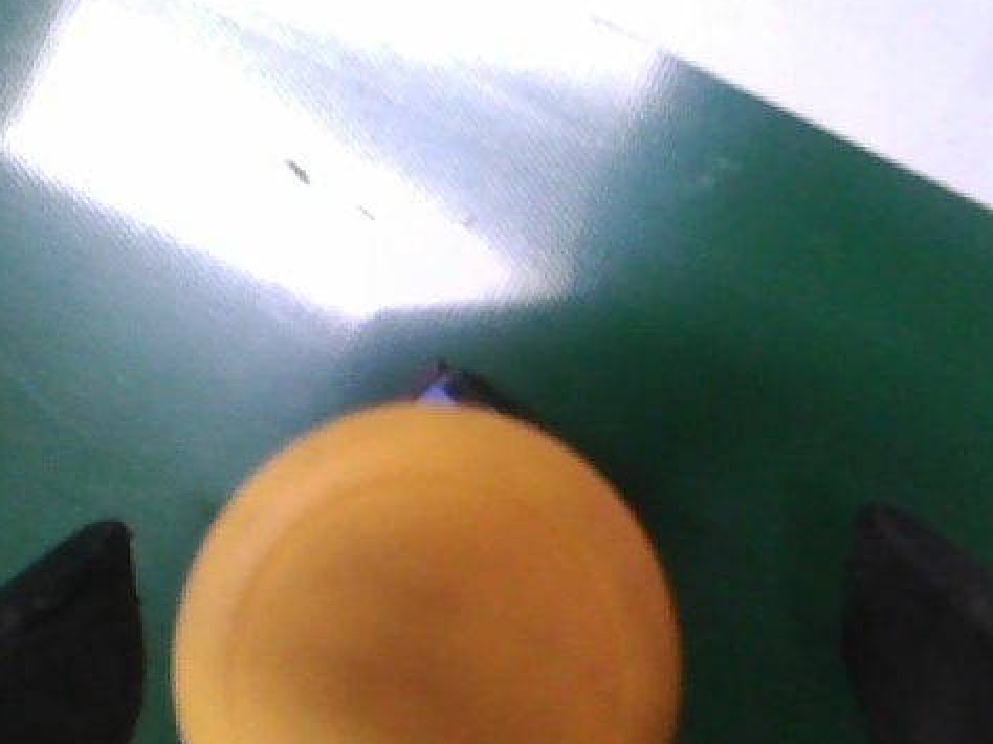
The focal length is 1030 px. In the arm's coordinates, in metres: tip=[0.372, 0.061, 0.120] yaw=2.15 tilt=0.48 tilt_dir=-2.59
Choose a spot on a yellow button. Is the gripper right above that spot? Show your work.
Yellow button: pixel (426, 623)
Spot straight below the gripper: (514, 596)
Error right in the image ≈ -0.008 m
Error up in the image ≈ 0.002 m
Image right, in the arm's axes = (cos(yaw), sin(yaw)) = (cos(2.15), sin(2.15)) = (-0.547, 0.837)
Image up, in the arm's axes = (-sin(yaw), cos(yaw)) = (-0.837, -0.547)
Move = error right * image right + error up * image up = -0.008 * (-0.547, 0.837) + 0.002 * (-0.837, -0.547) = (0.003, -0.008) m
New position = tip + move = (0.372, 0.061) + (0.003, -0.008) = (0.375, 0.053) m
Length of the move = sqrt(0.003^2 + (-0.008)^2) = 0.009 m
Lined up (within 0.02 m)? 0.009 < 0.02, so yes
